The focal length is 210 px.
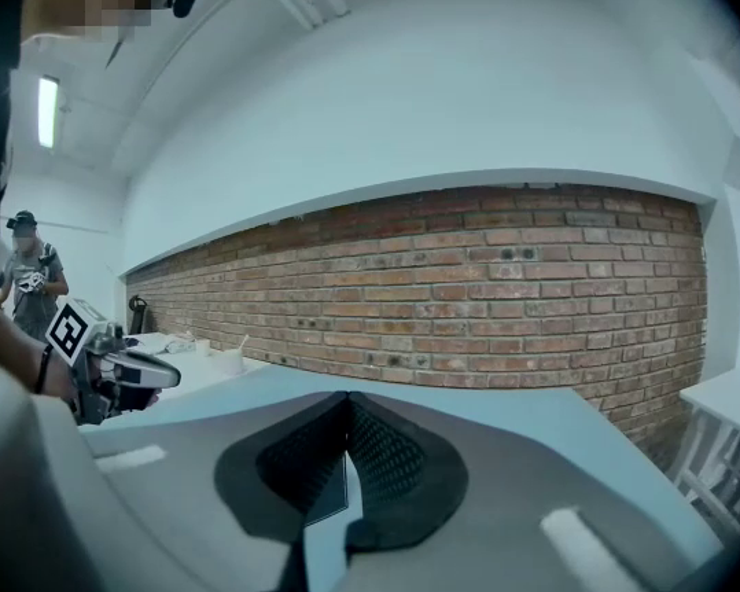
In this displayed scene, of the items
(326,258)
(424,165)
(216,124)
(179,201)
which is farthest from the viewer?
(179,201)

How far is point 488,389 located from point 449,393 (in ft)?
0.407

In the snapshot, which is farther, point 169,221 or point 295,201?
point 169,221

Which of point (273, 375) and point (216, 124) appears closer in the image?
point (273, 375)

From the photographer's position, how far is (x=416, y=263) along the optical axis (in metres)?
0.657

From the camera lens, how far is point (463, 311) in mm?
609

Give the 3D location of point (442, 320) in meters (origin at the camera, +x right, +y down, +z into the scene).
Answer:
(0.226, 0.076, 0.631)

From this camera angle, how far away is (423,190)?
589 millimetres

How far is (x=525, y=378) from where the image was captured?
1.767 ft

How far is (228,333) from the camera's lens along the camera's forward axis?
3.168 feet

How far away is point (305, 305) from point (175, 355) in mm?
813

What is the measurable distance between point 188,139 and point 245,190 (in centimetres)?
119.0

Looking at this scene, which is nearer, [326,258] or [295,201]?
[295,201]

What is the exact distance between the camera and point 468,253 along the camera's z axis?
0.600 m

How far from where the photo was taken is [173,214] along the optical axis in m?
1.046

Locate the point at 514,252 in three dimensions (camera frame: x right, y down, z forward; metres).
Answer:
(0.429, -0.128, 0.553)

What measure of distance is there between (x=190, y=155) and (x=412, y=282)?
5.696 feet

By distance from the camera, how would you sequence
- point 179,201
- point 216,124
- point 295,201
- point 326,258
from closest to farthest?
point 295,201 → point 326,258 → point 216,124 → point 179,201

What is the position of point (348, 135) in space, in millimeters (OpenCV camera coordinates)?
(-63, -535, 585)

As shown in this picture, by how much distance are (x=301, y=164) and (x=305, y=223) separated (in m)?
0.233

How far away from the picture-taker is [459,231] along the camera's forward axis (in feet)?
1.995

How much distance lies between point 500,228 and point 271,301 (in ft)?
2.992

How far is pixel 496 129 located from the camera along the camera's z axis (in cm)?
43.4
